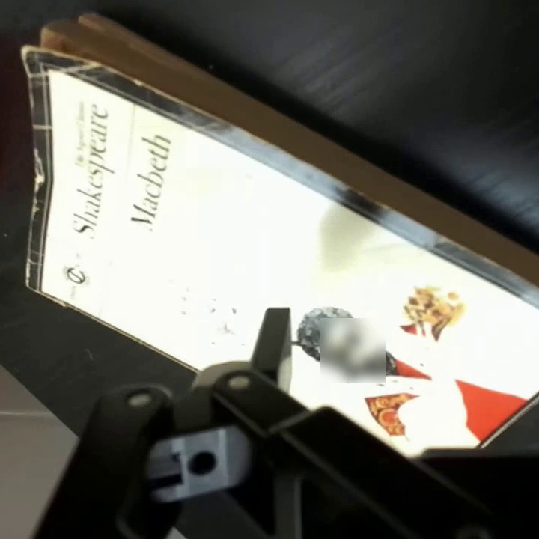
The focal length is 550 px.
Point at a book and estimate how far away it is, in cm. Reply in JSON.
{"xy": [212, 218], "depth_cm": 16.8}
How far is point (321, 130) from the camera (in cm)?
16.4
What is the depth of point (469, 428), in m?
0.19
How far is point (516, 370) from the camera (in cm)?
16.9
